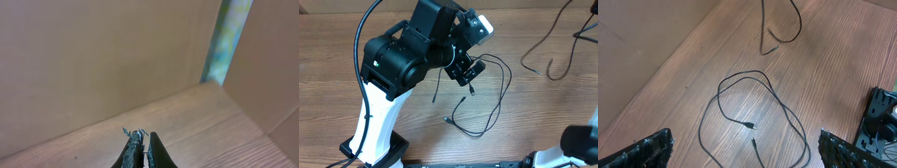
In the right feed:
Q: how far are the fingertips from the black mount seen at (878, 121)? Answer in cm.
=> 44.8 centimetres from the fingertips.
